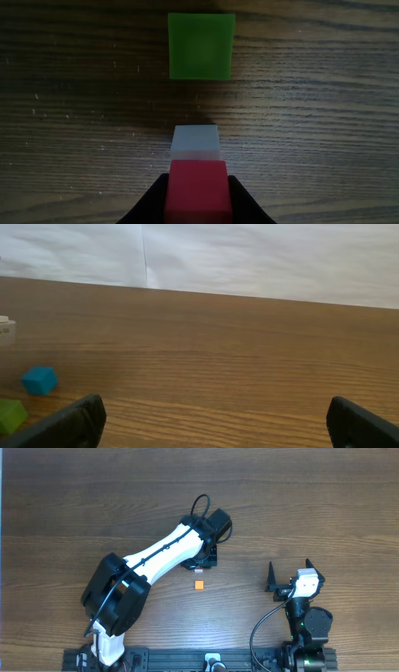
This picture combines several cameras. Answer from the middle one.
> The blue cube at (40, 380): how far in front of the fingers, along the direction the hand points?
Approximately 16.4cm.
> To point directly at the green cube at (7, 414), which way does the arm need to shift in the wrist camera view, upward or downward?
Down.
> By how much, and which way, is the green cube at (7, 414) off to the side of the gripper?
Left 23.0cm.
